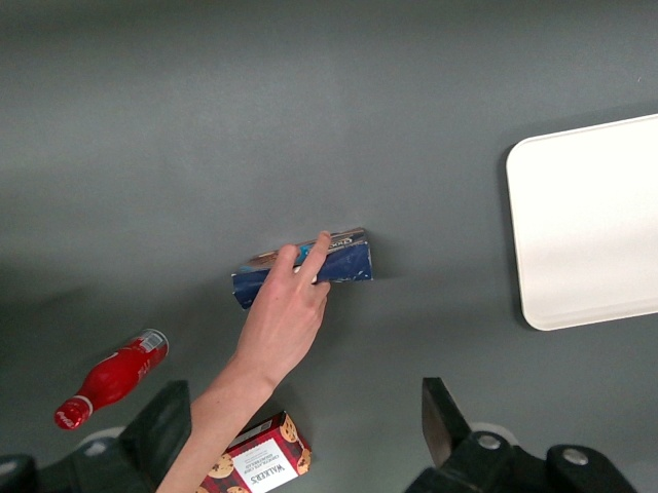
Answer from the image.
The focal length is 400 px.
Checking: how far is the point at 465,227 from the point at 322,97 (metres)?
0.250 m
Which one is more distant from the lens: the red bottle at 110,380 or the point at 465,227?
The point at 465,227
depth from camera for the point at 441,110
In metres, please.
0.499 m
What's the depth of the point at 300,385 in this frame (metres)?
0.573 m
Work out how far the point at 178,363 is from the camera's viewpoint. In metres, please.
0.565 m
